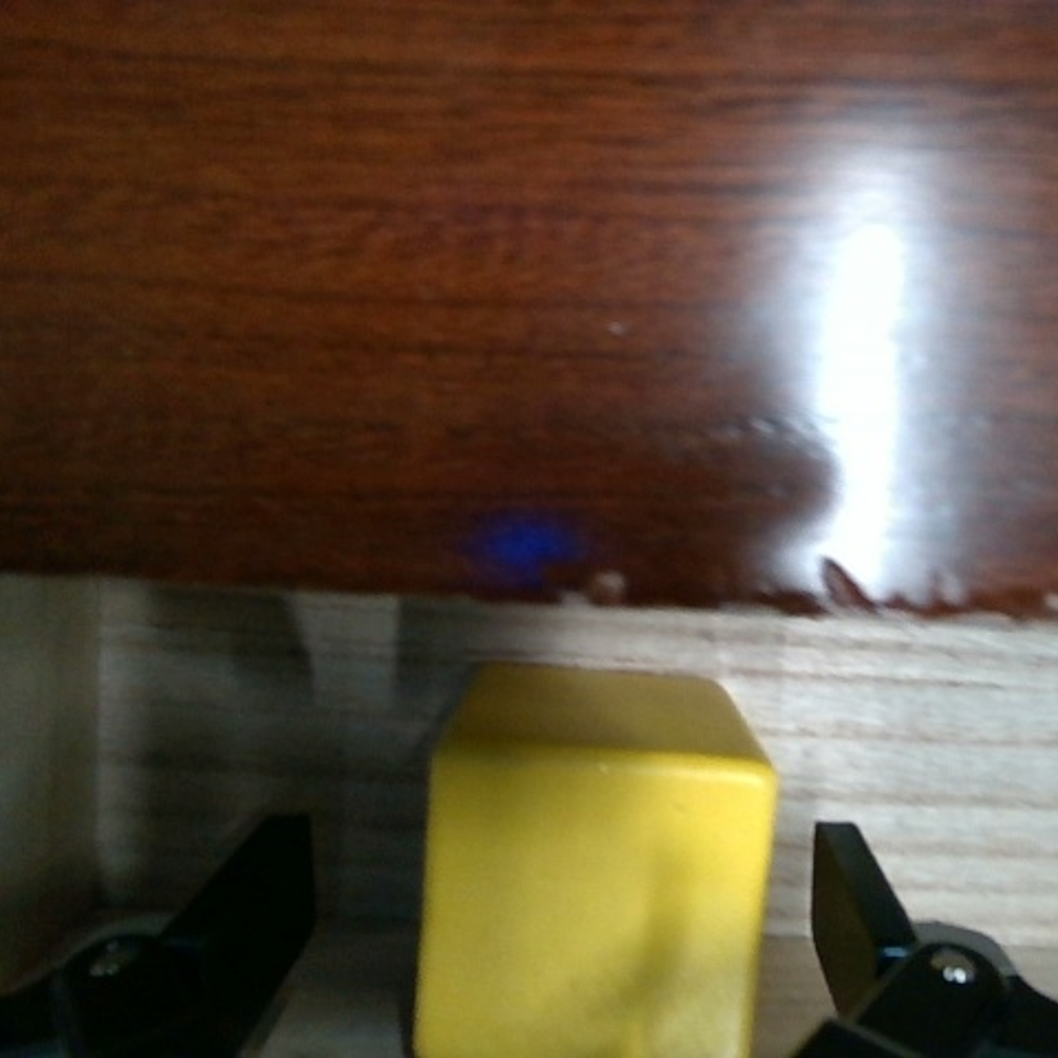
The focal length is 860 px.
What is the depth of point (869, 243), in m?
0.081
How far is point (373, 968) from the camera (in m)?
0.158
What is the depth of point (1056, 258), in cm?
8.3
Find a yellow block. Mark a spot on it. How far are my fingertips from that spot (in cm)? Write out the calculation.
Where the fingertips would meet: pixel (570, 843), depth ≈ 16.4 cm
Yellow block: pixel (600, 836), depth ≈ 12.3 cm
Forward = object depth - fingertip depth = 12.3 - 16.4 = -4.1 cm
Right of the fingertips ≈ 0.7 cm
Down from the fingertips ≈ -1.6 cm
Distance = √(forward² + right² + down²) = √((-4.1)² + 0.7² + (-1.6)²) = 4.5 cm
